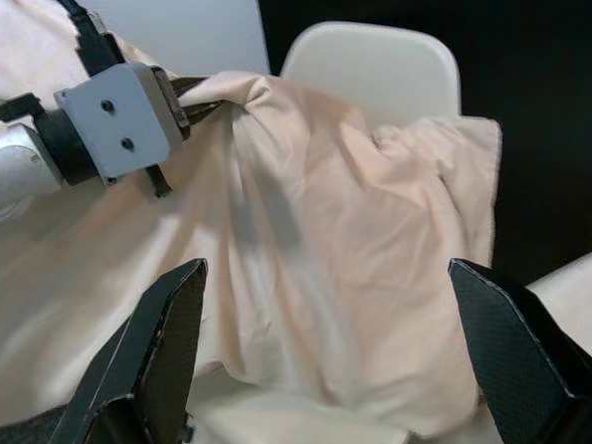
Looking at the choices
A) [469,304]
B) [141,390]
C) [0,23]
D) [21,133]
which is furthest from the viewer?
[0,23]

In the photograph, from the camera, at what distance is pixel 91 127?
0.228 metres

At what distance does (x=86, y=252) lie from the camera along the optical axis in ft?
1.022

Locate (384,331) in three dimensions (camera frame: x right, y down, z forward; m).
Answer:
(0.084, 0.104, 0.387)

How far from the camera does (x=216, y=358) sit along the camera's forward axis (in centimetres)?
39.0

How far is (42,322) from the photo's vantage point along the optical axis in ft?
1.015

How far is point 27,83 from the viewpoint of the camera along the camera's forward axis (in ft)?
1.052

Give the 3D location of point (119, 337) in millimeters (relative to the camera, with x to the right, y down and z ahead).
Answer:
(-33, 22, 76)

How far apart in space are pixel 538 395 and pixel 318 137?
0.318m

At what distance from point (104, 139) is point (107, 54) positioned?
0.160 feet

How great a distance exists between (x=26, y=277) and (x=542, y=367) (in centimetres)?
32.4

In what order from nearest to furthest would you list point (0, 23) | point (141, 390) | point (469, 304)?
point (141, 390) → point (469, 304) → point (0, 23)

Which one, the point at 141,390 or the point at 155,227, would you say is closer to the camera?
the point at 141,390

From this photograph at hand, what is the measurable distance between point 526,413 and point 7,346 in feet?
1.130

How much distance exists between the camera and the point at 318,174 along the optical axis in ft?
1.210

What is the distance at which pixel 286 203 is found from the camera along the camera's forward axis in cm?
35.9

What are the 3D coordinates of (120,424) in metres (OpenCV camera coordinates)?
(-0.029, 0.033, 0.067)

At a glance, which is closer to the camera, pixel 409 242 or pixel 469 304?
pixel 469 304

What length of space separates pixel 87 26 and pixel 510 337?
0.825 ft

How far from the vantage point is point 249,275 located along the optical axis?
38.8 cm

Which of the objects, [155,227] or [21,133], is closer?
[21,133]

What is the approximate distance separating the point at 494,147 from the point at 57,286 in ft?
1.435

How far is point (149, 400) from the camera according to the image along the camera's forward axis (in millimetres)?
70
